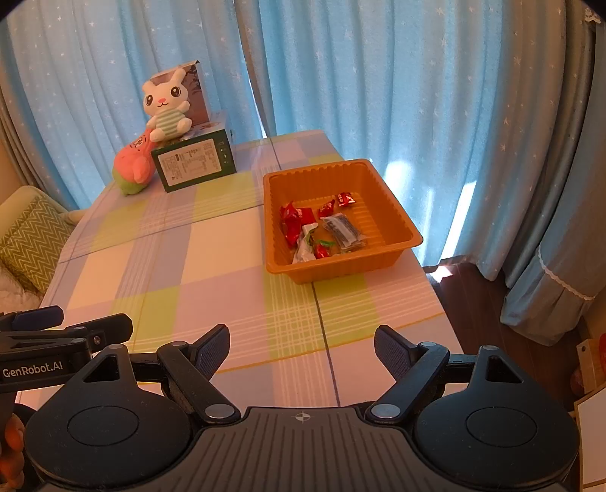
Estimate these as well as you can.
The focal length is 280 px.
Q: Has the point at (447, 294) got more than 200 centimetres of space between it and the camera? Reply YES or NO.
A: NO
Q: Of the point at (231, 151) and the point at (192, 250), which is a longer way from the camera?
A: the point at (231, 151)
Q: Need the farther of the orange tray seen at (391, 258) and the point at (527, 265) from the camera.
A: the point at (527, 265)
